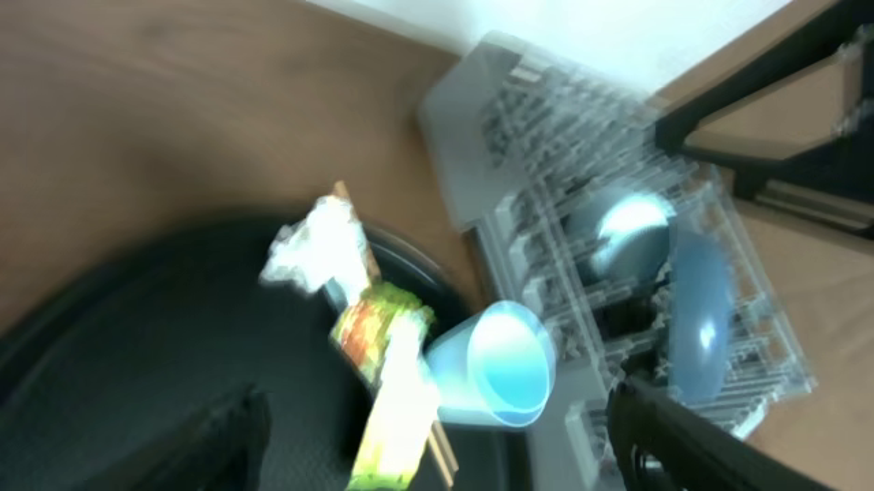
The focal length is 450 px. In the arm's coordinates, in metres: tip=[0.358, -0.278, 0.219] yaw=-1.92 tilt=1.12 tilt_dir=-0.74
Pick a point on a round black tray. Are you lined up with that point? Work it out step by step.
Round black tray: at (165, 329)
Going straight down, the gripper lands at: (194, 458)
Offset right in the image ≈ -0.034 m
Offset up in the image ≈ 0.067 m
Image right, in the arm's axes = (cos(yaw), sin(yaw)) = (cos(-1.92), sin(-1.92)) = (-0.342, -0.940)
Image up, in the arm's axes = (-sin(yaw), cos(yaw)) = (0.940, -0.342)
Move = offset right · image right + offset up · image up = -0.034 · (-0.342, -0.940) + 0.067 · (0.940, -0.342) = (0.075, 0.009) m
Target = tip + move = (0.358, -0.278) + (0.075, 0.009) = (0.433, -0.269) m
Length of the move = √(0.075² + 0.009²) = 0.076 m
Lined up (within 0.02 m)? 0.076 ≥ 0.02, so no
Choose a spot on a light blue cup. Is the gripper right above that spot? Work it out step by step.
Light blue cup: at (489, 359)
Going straight down, the gripper lands at: (194, 458)
Offset right in the image ≈ 0.188 m
Offset up in the image ≈ 0.081 m
Image right, in the arm's axes = (cos(yaw), sin(yaw)) = (cos(-1.92), sin(-1.92)) = (-0.342, -0.940)
Image up, in the arm's axes = (-sin(yaw), cos(yaw)) = (0.940, -0.342)
Move = offset right · image right + offset up · image up = 0.188 · (-0.342, -0.940) + 0.081 · (0.940, -0.342) = (0.012, -0.204) m
Target = tip + move = (0.358, -0.278) + (0.012, -0.204) = (0.370, -0.482) m
Length of the move = √(0.012² + (-0.204)²) = 0.204 m
Lined up (within 0.02 m)? 0.204 ≥ 0.02, so no
